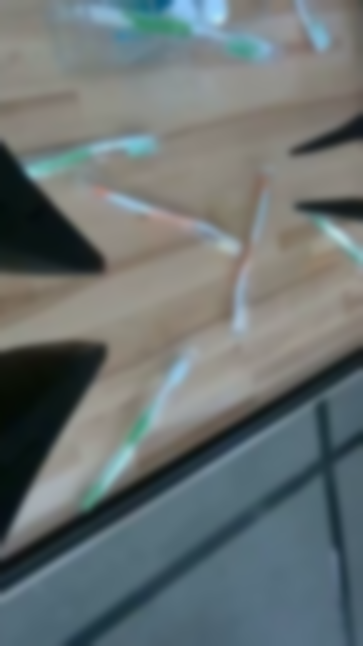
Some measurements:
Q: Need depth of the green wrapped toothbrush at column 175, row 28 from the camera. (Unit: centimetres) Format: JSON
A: {"result_cm": 32.3}
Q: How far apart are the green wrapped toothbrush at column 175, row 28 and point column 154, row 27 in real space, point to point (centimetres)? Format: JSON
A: {"result_cm": 1.7}
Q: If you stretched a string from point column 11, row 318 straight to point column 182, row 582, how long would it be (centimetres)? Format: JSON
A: {"result_cm": 169.1}
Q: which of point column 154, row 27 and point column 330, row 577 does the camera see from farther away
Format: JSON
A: {"result": "point column 330, row 577"}
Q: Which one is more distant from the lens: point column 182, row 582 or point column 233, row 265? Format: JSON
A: {"result": "point column 182, row 582"}
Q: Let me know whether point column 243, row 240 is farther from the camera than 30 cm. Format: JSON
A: {"result": true}
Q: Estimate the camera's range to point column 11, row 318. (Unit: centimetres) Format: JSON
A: {"result_cm": 40.1}
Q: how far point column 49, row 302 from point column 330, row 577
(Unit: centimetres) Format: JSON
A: {"result_cm": 236.9}
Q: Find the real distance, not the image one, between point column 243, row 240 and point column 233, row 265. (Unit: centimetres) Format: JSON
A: {"result_cm": 3.1}
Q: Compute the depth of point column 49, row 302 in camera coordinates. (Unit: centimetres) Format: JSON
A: {"result_cm": 41.6}
